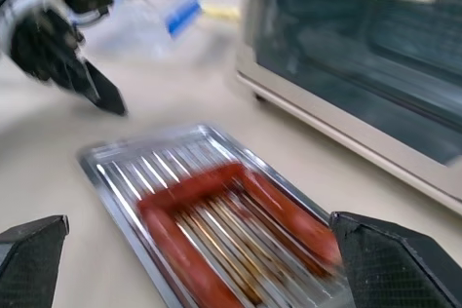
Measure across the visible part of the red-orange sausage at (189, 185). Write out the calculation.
Real size ≈ 2.0 cm
Endpoints: (186, 177), (196, 201)
Apparent size = √((196 - 186)² + (201 - 177)²) = 26 px
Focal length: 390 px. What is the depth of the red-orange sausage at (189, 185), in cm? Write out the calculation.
Distance = focal length · real size / apparent size = 390 · 2.0 / 26 = 30.0 cm
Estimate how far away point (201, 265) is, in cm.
23.1
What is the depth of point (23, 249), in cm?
7.5
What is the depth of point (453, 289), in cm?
6.2
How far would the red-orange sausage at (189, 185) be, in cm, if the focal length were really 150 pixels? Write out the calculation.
Distance = focal length · real size / apparent size = 150 · 2.0 / 26 = 11.5 cm
